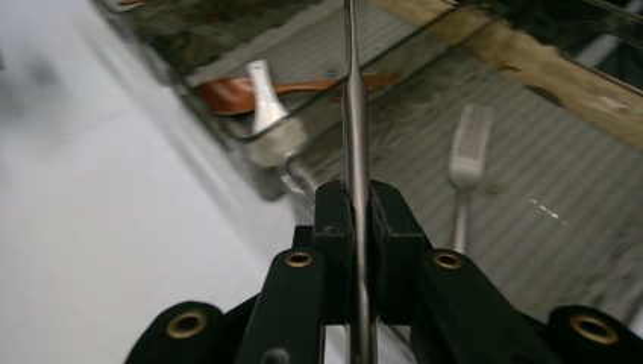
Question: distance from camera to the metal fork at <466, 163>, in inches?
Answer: Somewhere near 9.8 inches.

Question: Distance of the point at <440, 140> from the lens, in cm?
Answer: Somewhere near 26.8 centimetres.

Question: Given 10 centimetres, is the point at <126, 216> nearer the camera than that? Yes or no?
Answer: no

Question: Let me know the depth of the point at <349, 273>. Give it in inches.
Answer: I'd say 3.0 inches.

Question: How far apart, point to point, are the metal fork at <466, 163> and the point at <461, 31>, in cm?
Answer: My estimate is 11.1 centimetres.

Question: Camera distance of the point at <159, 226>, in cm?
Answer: I'd say 24.3 centimetres.

